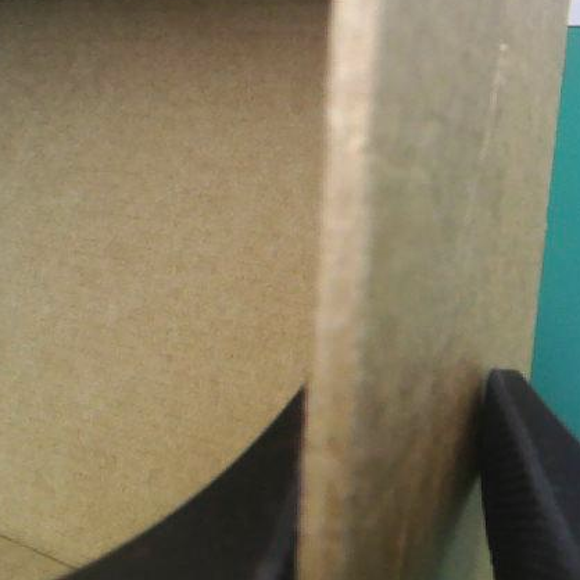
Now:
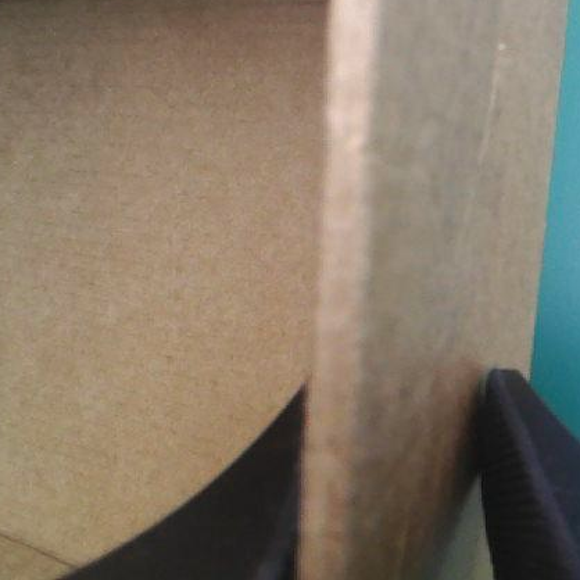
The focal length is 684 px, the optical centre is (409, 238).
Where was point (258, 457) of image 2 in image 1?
on the gripper
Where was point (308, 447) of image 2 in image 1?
on the gripper
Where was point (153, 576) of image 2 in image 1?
on the gripper
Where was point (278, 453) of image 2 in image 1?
on the gripper
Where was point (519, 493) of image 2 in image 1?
on the gripper
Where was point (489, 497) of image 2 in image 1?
on the gripper
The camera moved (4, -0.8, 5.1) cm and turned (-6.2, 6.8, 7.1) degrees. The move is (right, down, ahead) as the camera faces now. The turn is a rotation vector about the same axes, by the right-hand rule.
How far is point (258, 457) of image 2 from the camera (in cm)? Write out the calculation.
Same point in image 1: it moves with the camera, so can't triangulate
Depth by eye ≈ 8.8 cm
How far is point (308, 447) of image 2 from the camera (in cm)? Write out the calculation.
Same point in image 1: it moves with the camera, so can't triangulate
Depth by eye ≈ 7.1 cm
